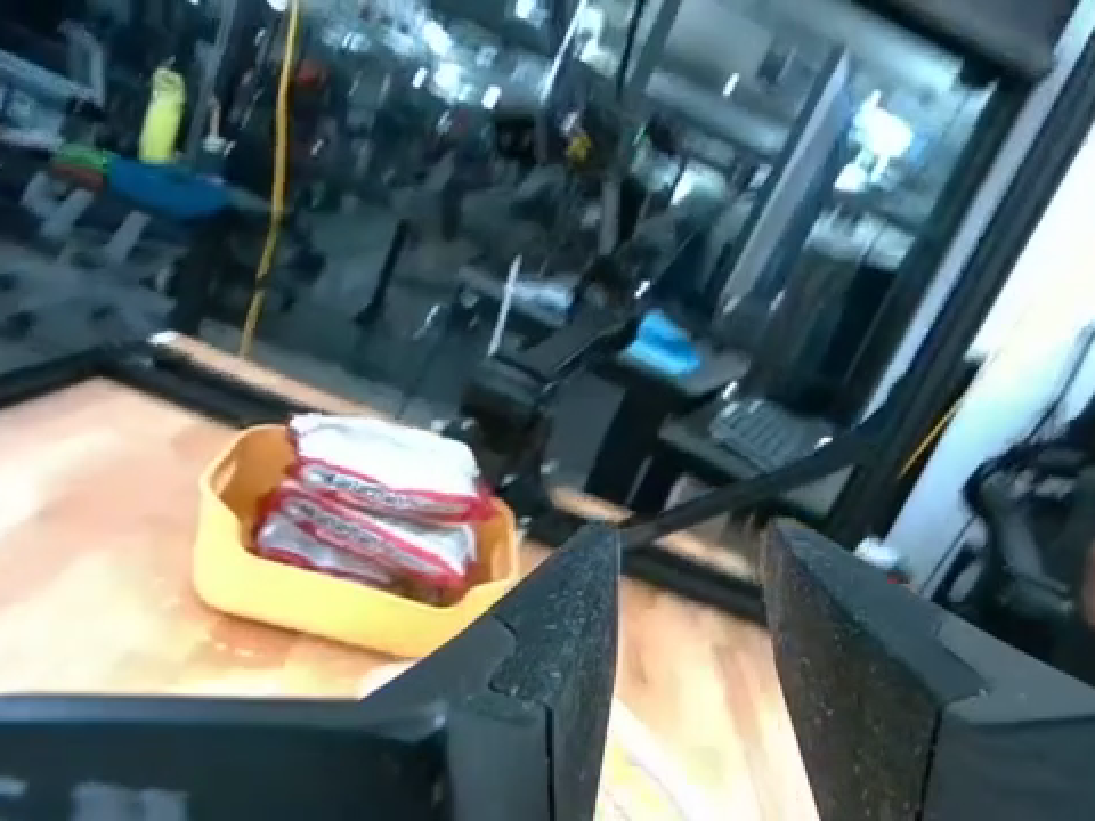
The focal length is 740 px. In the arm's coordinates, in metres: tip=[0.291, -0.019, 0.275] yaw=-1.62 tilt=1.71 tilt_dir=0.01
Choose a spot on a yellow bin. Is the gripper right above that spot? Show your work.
Yellow bin: at (265, 591)
Where the gripper would land: below the image
Gap right in the image ≈ -0.146 m
Gap up in the image ≈ 0.318 m
Image right, in the arm's axes = (cos(yaw), sin(yaw)) = (cos(-1.62), sin(-1.62)) = (-0.049, -0.999)
Image up, in the arm's axes = (-sin(yaw), cos(yaw)) = (0.999, -0.049)
Move = gap right * image right + gap up * image up = -0.146 * (-0.049, -0.999) + 0.318 * (0.999, -0.049) = (0.325, 0.130) m
Goal = tip + move = (0.291, -0.019) + (0.325, 0.130) = (0.616, 0.111) m
Length of the move = sqrt(0.325^2 + 0.130^2) = 0.350 m
Lined up (within 0.02 m)? 0.350 >= 0.02, so no
